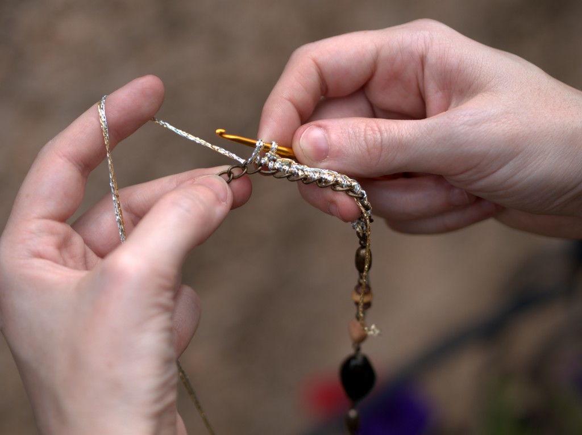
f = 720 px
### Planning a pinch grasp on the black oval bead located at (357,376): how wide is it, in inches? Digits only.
0.6

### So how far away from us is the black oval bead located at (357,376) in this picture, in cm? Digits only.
29.0

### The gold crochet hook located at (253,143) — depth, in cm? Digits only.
26.1

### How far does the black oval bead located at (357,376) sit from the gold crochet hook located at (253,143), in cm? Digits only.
10.4

